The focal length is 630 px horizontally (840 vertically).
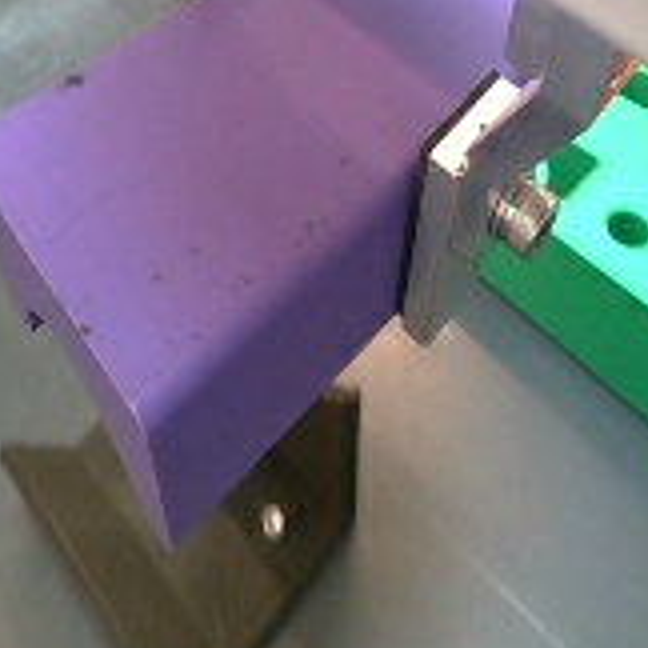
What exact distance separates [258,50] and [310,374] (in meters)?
0.053

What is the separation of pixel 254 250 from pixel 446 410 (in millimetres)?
235

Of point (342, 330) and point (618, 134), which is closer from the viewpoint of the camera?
point (342, 330)

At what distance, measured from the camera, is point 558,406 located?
1.062ft

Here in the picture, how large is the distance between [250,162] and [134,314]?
0.104 ft

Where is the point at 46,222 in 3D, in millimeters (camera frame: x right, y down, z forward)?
(-48, -13, 106)

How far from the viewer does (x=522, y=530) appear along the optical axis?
0.289m

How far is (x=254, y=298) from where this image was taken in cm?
10.0

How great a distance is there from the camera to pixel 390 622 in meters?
0.268

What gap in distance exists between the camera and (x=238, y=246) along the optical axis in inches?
4.12

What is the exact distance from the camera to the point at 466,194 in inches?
4.35

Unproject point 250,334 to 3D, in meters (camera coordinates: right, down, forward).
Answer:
(-0.012, 0.001, 0.099)

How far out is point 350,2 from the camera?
141mm

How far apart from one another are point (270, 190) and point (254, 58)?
0.031 metres

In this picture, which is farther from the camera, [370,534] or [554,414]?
[554,414]

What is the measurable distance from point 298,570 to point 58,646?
10.6 cm

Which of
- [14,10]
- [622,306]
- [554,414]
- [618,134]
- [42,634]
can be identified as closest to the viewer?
[42,634]

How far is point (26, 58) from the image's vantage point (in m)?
0.419

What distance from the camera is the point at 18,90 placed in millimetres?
415

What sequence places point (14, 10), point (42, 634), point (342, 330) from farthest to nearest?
1. point (14, 10)
2. point (42, 634)
3. point (342, 330)

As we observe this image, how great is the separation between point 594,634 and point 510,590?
35 millimetres

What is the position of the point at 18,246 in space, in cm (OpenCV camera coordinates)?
(-5.3, -1.0, 10.6)

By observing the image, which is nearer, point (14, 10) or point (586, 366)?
point (586, 366)
